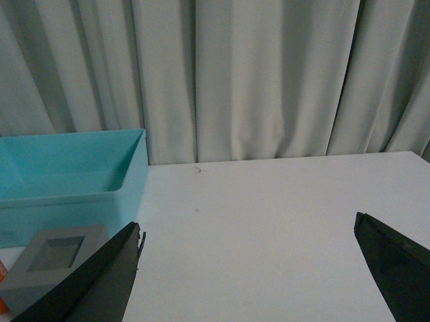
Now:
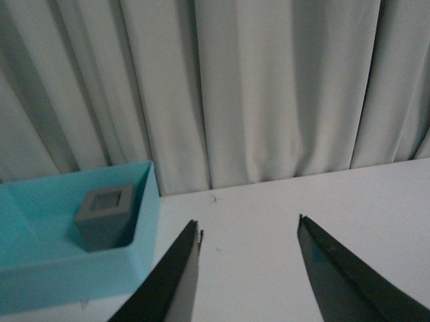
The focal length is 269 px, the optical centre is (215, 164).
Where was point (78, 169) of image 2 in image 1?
[75, 131]
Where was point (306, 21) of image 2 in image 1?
[295, 13]
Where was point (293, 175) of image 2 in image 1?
[274, 156]
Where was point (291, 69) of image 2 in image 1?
[278, 56]
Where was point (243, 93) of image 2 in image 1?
[233, 73]
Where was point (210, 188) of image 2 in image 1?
[196, 161]
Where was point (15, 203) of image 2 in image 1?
[12, 157]
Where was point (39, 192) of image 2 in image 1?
[35, 148]
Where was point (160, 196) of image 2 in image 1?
[149, 163]
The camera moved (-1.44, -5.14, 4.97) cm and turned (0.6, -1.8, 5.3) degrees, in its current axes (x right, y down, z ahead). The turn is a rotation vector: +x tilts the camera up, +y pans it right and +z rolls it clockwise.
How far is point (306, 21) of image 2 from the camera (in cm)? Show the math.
Same point in image 1: (295, 13)
Lens distortion: small
Corrected for the turn = (295, 13) rotated by (-0.6, 1.8, -5.3) degrees = (289, 8)
Shift in x = 289 - 306 = -17 px
Pixels from centre = 289 - 215 = 74 px
Depth = (focal length × move right - pixels from centre × move ahead) / shift = (269 × (-1.44) - 74 × 4.97) / (-17) = (-387.36 - 367.78) / (-17) = -755.14 / (-17) = 44.4 cm
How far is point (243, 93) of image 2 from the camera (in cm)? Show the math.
Same point in image 1: (233, 73)
Lens distortion: small
Corrected for the turn = (233, 73) rotated by (-0.6, 1.8, -5.3) degrees = (233, 74)
Shift in y = 74 - 93 = -19 px
Pixels from centre = 74 - 164 = -90 px
Depth = (focal length × move down - pixels from centre × move ahead) / shift = (269 × (-5.14) - (-90) × 4.97) / (-19) = (-1382.66 - (-447.3)) / (-19) = -935.36 / (-19) = 49.2 cm
